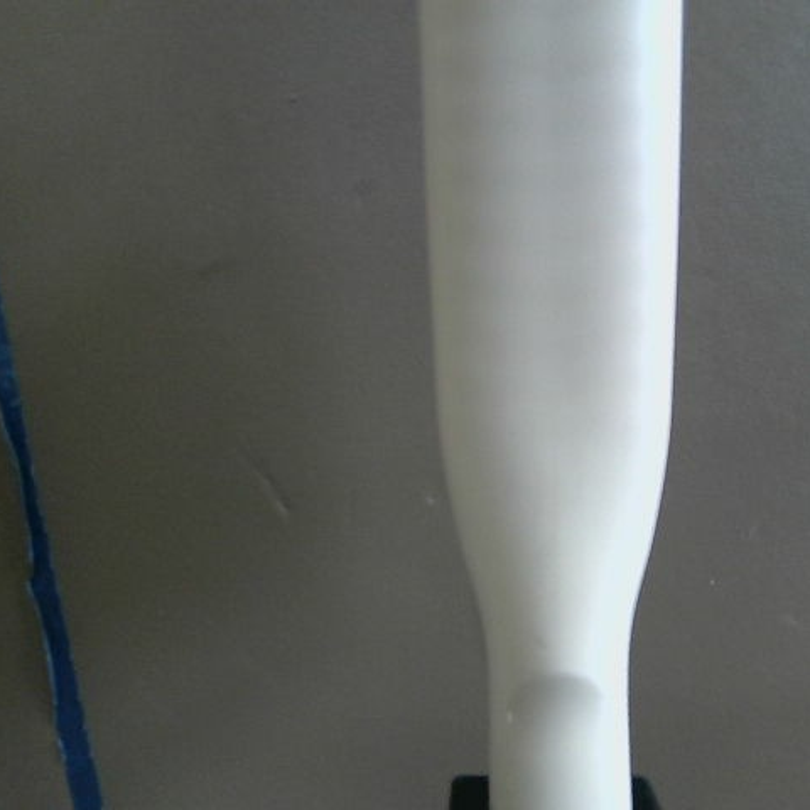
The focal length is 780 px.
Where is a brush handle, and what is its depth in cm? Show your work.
Position in the image: (552, 97)
Edges: (439, 405), (669, 405)
Apparent size = 669 − 439 = 230 px
True size ≈ 3.5 cm
Distance = focal length × true size / apparent size = 780 × 3.5 / 230 = 11.9 cm
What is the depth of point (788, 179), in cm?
21.2
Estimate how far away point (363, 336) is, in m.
0.225
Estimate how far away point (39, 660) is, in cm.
24.4
